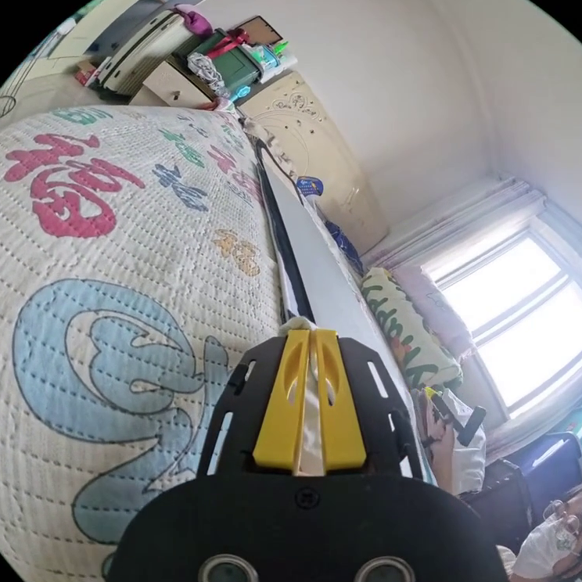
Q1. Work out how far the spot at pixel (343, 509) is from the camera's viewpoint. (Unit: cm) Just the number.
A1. 3.4

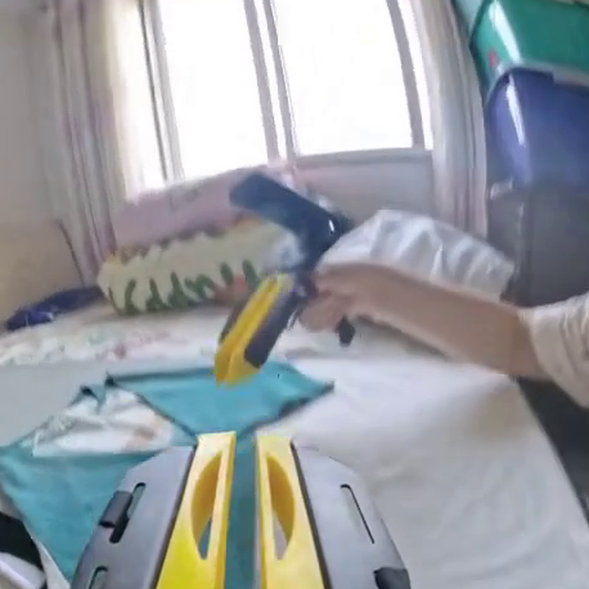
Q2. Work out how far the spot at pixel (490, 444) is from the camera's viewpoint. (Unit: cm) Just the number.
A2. 40.1

